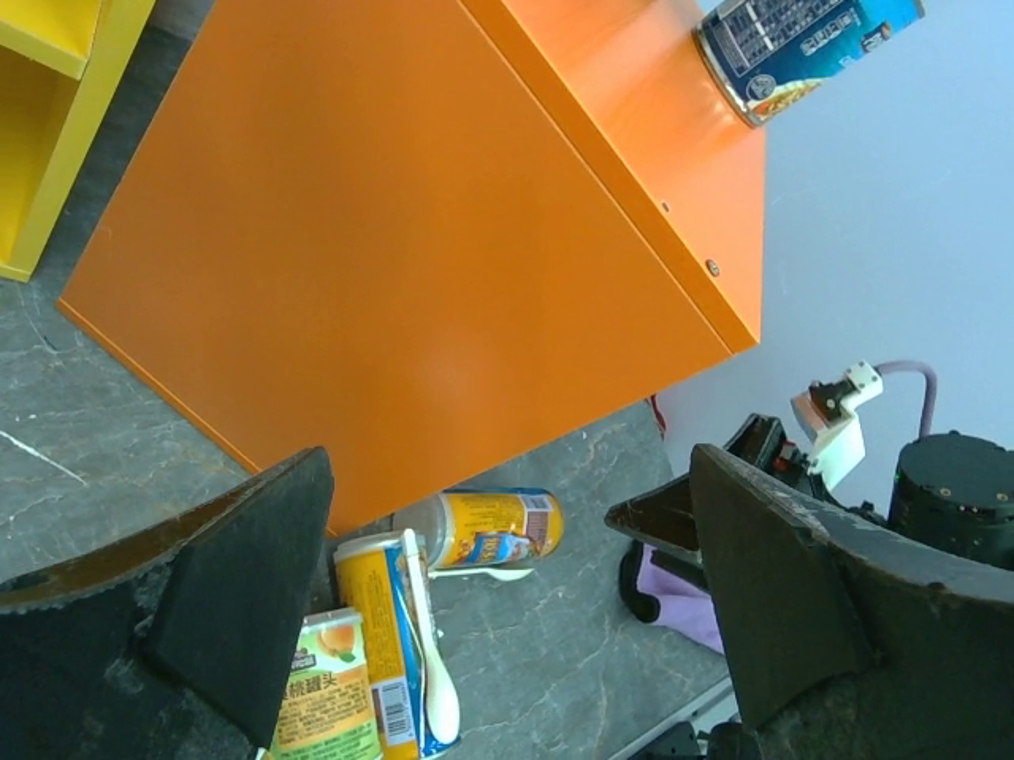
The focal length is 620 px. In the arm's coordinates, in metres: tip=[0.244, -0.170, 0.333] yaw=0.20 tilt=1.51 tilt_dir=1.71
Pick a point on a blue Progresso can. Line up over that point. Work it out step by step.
Blue Progresso can: at (769, 51)
Going straight down, the gripper lands at: (102, 654)
Error right in the image ≈ 0.163 m
Error up in the image ≈ 0.318 m
Image right, in the arm's axes = (cos(yaw), sin(yaw)) = (cos(0.20), sin(0.20)) = (0.980, 0.199)
Image up, in the arm's axes = (-sin(yaw), cos(yaw)) = (-0.199, 0.980)
Move = error right · image right + error up · image up = 0.163 · (0.980, 0.199) + 0.318 · (-0.199, 0.980) = (0.096, 0.344) m
Goal = tip + move = (0.244, -0.170) + (0.096, 0.344) = (0.340, 0.174) m
Distance to move = √(0.096² + 0.344²) = 0.357 m
Lined up already (within 0.02 m)? 0.357 ≥ 0.02, so no
